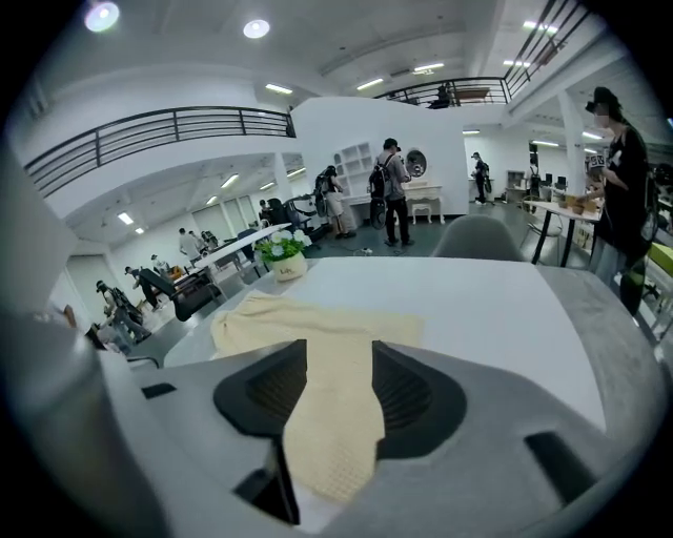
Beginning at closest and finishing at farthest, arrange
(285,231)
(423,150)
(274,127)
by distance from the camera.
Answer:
(285,231), (423,150), (274,127)

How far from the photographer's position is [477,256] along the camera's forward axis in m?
0.533

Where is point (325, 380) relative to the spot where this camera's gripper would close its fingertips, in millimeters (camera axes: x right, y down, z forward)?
(-13, 122, 97)

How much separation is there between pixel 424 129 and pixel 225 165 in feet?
15.157

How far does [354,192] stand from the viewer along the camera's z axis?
3786 millimetres

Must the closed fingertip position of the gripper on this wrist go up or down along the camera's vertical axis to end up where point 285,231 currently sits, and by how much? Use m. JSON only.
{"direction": "up", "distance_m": 0.154}

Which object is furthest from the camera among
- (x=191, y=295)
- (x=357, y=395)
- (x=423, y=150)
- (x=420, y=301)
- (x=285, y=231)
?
(x=423, y=150)

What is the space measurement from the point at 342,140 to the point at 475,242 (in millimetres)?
4015

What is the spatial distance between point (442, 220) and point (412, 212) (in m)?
0.631

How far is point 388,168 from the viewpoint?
6.185ft

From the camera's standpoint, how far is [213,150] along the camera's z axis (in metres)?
2.294

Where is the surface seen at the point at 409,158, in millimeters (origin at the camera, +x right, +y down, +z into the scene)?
(1504, -2236, 2852)

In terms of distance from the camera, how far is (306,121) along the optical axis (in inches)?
135.13

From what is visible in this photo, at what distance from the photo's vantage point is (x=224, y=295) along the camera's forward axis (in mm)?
1425

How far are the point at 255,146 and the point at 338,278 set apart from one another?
13.880 feet

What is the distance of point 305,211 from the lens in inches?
138.00

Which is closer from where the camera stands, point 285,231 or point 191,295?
point 285,231

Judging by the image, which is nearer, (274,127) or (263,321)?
(263,321)

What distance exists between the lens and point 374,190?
2.104m

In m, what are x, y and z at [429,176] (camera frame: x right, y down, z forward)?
(1.915, -1.843, 2.840)

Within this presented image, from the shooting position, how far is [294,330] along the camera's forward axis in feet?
0.984

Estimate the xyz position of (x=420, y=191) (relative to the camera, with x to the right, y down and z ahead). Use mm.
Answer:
(1626, -1431, 2821)

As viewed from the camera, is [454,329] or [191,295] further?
[191,295]

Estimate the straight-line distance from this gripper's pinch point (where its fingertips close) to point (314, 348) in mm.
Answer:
183

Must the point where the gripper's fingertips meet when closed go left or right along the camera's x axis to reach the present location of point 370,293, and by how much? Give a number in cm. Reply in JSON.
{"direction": "right", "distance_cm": 8.7}

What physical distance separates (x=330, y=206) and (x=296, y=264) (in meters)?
2.642

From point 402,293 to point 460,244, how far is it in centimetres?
44.7
